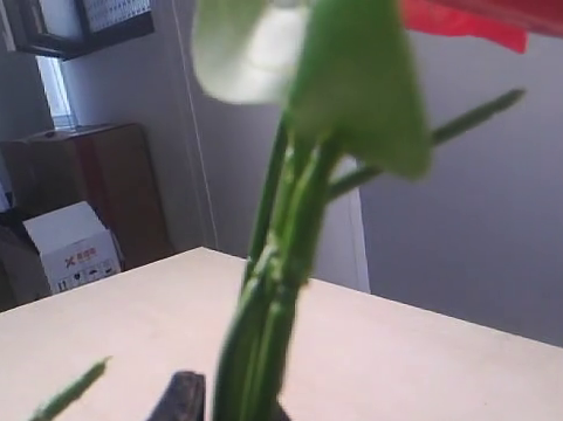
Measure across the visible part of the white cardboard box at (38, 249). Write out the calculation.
Physical size ≈ 32.4 cm
Edge pixels: (1, 261), (106, 229)
Size in the image = √((106 - 1)² + (261 - 229)²) = 110 px
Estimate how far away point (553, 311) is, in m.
0.735
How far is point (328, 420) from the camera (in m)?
0.439
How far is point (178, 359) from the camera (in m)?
0.568
